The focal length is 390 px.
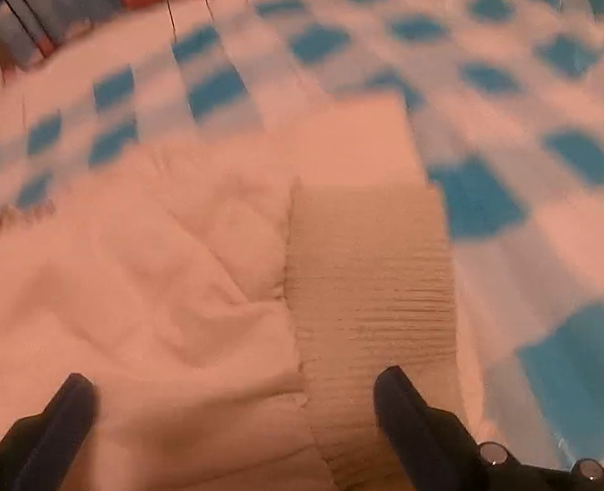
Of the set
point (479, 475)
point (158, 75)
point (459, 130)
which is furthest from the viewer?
point (158, 75)

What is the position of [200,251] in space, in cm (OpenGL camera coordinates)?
(-3.6, -0.2, -13.6)

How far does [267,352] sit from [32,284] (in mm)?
109

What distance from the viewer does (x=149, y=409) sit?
0.104 m

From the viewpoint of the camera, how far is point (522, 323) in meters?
0.141

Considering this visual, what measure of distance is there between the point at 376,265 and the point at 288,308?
31mm

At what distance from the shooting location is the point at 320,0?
39.1 centimetres

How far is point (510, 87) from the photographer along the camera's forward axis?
0.846ft

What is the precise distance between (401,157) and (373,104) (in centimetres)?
4.1

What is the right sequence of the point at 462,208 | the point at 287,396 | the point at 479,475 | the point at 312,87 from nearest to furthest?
the point at 479,475 < the point at 287,396 < the point at 462,208 < the point at 312,87

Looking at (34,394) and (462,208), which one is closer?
(34,394)

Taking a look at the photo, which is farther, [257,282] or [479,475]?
[257,282]

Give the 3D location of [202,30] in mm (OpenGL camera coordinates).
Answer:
(-107, 258, -404)

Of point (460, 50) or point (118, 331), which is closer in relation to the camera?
point (118, 331)

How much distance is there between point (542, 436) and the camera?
11.1 centimetres

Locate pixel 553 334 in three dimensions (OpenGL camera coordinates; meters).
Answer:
(0.105, -0.033, -0.133)

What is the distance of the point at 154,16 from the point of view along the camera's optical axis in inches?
17.65

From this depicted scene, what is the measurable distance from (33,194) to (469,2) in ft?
1.721

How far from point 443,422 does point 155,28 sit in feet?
1.738

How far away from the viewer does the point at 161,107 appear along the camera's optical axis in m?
0.351

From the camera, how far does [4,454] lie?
5.6 centimetres

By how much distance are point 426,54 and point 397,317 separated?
0.275 m

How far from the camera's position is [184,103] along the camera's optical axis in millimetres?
343
